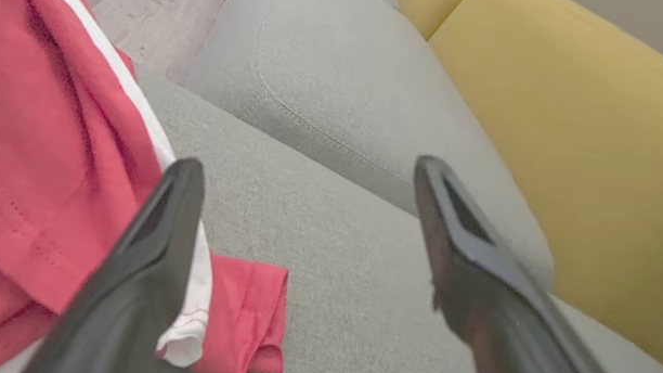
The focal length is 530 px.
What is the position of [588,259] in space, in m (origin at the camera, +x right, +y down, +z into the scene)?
(0.397, 0.112, 0.850)

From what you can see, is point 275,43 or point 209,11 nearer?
point 275,43

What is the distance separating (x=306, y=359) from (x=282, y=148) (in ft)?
0.672

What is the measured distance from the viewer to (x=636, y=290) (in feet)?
2.609

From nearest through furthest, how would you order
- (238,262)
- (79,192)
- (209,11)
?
(79,192) < (238,262) < (209,11)

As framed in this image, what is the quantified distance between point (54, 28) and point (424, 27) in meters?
1.669

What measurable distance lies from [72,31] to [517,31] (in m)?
1.298

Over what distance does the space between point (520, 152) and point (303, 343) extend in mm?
911

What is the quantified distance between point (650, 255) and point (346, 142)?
1.599 ft

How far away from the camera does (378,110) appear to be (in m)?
0.713

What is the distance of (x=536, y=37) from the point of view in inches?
48.61

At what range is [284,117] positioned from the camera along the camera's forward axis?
1.997 ft

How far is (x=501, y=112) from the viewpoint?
1.196 m

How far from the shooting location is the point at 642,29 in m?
1.404

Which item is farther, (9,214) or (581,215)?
(581,215)

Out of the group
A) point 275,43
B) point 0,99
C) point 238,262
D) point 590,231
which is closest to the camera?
point 0,99

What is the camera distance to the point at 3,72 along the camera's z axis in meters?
0.160

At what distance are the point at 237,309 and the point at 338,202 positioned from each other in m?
0.181

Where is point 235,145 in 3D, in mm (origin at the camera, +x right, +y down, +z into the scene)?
(-70, -30, 384)

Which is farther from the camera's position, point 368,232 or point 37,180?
point 368,232

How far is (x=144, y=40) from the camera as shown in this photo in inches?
47.25

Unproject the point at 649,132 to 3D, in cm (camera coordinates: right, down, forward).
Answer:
(51.4, -8.8, 86.9)

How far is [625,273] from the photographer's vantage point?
2.639 ft
